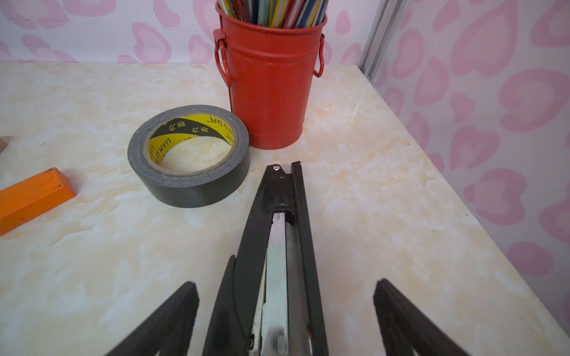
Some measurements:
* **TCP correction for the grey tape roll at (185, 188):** left: 8.0 cm, up: 0.8 cm
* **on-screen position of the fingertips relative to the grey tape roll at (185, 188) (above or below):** below
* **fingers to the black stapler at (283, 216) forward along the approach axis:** 7.0 cm
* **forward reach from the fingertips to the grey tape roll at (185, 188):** 7.8 cm
